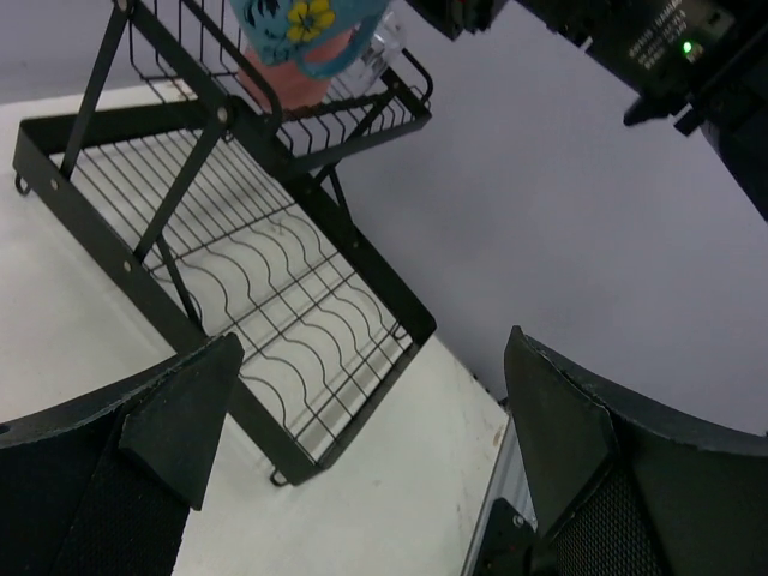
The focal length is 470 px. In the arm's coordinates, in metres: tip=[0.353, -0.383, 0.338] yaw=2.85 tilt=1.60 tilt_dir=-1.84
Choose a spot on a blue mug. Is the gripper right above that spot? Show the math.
Blue mug: at (283, 29)
Going straight down, the gripper lands at: (111, 575)
Gap right in the picture ≈ -0.064 m, ignoring height (the point only appears right of the landing spot because of the viewpoint)
Gap up in the picture ≈ 0.183 m
Picture right, in the arm's axes = (cos(yaw), sin(yaw)) = (cos(2.85), sin(2.85)) = (-0.958, 0.287)
Picture up, in the arm's axes = (-sin(yaw), cos(yaw)) = (-0.287, -0.958)
Move = gap right × picture right + gap up × picture up = -0.064 × (-0.958, 0.287) + 0.183 × (-0.287, -0.958) = (0.009, -0.194) m
Target = tip + move = (0.353, -0.383) + (0.009, -0.194) = (0.362, -0.577) m
Length of the move = √(0.009² + (-0.194)²) = 0.194 m
Lined up (within 0.02 m)? 0.194 ≥ 0.02, so no
